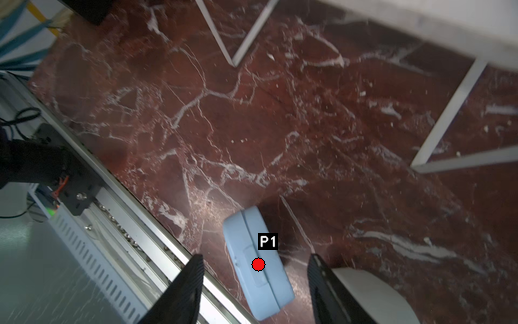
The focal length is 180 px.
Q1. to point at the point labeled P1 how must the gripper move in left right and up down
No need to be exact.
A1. right: 0 cm, then down: 5 cm

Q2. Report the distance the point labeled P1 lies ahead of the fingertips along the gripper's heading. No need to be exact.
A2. 4 cm

